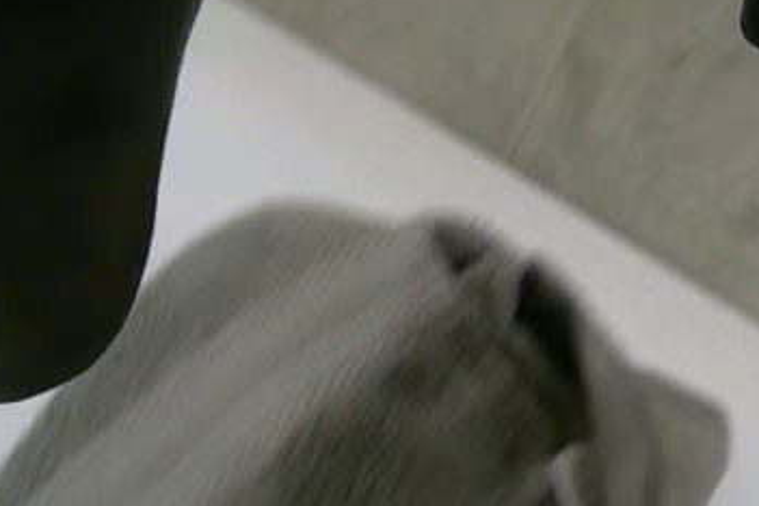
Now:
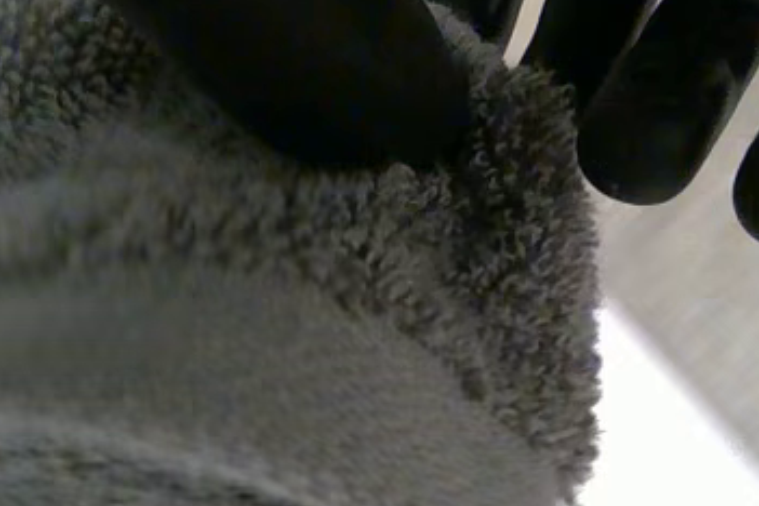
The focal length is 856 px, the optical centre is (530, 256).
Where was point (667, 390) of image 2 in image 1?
[630, 261]
